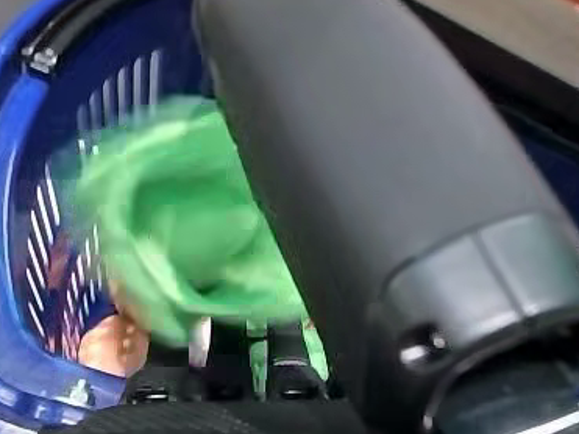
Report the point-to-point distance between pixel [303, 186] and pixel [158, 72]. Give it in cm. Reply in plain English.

~29.1 cm

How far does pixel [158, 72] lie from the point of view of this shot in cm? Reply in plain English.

32.6 cm or so.

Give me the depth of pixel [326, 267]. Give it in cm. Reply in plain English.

That's 6.1 cm.

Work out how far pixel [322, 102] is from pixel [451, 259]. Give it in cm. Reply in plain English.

Roughly 2.9 cm in a straight line.

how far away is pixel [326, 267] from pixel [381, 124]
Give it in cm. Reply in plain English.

I get 2.0 cm.

